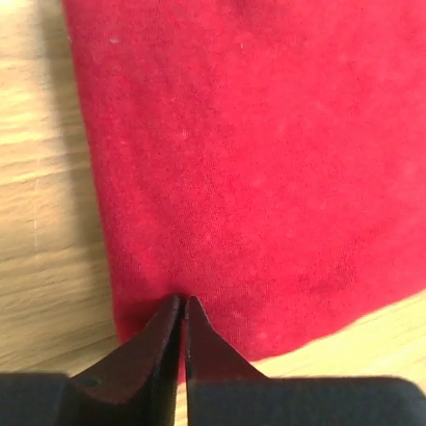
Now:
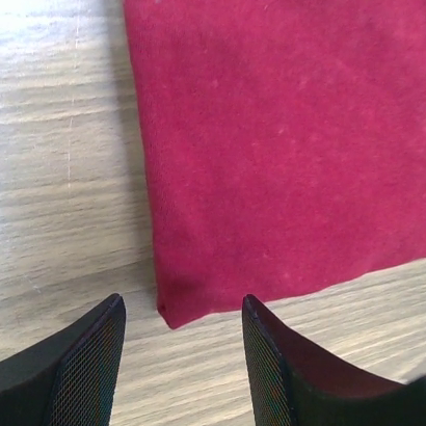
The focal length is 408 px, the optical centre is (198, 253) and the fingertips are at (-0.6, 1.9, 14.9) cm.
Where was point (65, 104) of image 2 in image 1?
[30, 163]
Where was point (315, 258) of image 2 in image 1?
[293, 314]
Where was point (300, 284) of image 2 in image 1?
[279, 343]
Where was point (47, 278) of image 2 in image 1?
[12, 365]
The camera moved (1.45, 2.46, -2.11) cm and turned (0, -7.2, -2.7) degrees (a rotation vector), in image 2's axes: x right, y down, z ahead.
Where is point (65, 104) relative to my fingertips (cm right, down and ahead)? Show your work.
In image 1: (30, 163)
Lens distortion: small
Corrected for the turn = (30, 163) rotated by (0, 7.2, 2.7) degrees = (91, 160)
Shift in y = 160 - 104 = 56 px
Pixels from centre = 160 - 253 = -93 px
Depth = (focal length × move down - pixels from centre × move ahead) / shift = (408 × 2.46 - (-93) × (-2.11)) / 56 = (1003.68 - 196.23) / 56 = 807.45 / 56 = 14.4 cm
Right of the camera = (x - centre x) × depth / focal length = (65 - 198) × 14.4 / 408 = -4.7 cm
Down from the camera = (y - centre y) × depth / focal length = (104 - 253) × 14.4 / 408 = -5.3 cm
Offset = (right, down, depth) - fingertips = (-4.7, -5.3, 14.4) - (-0.6, 1.9, 14.9) = (-4.1, -7.2, -0.5) cm
Between the fingers? no
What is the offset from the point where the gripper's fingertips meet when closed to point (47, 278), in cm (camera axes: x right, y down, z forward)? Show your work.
In image 1: (12, 365)
Lens distortion: small
Corrected for the turn = (12, 365) rotated by (0, 7.2, 2.7) degrees = (66, 352)
Shift in y = 352 - 278 = 74 px
Pixels from centre = 352 - 253 = 99 px
Depth = (focal length × move down - pixels from centre × move ahead) / shift = (408 × 2.46 - 99 × (-2.11)) / 74 = (1003.68 - (-208.89)) / 74 = 1212.57 / 74 = 16.4 cm
Right of the camera = (x - centre x) × depth / focal length = (47 - 198) × 16.4 / 408 = -6.1 cm
Down from the camera = (y - centre y) × depth / focal length = (278 - 253) × 16.4 / 408 = 1.0 cm
Offset = (right, down, depth) - fingertips = (-6.1, 1.0, 16.4) - (-0.6, 1.9, 14.9) = (-5.5, -0.9, 1.5) cm
Between the fingers? no
